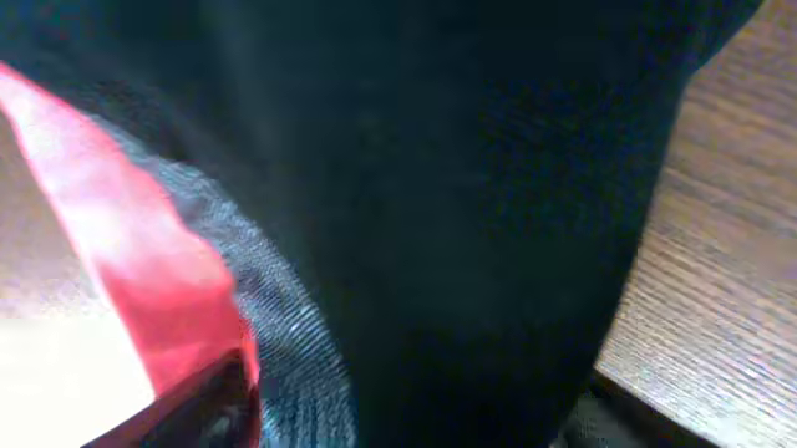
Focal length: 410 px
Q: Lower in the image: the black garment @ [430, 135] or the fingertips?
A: the fingertips
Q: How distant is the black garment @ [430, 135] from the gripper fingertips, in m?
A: 0.057 m
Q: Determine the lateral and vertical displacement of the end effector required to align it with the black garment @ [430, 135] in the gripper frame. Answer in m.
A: right: 0.008 m / up: 0.048 m
